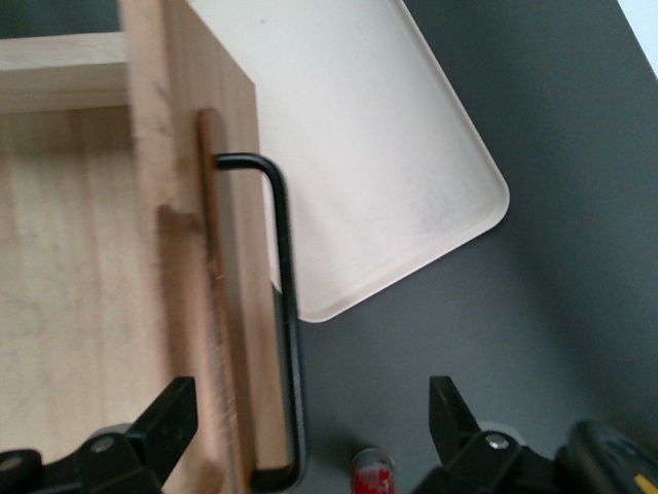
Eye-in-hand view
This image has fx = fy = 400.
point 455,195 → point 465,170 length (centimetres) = 2.8
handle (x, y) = 288,308
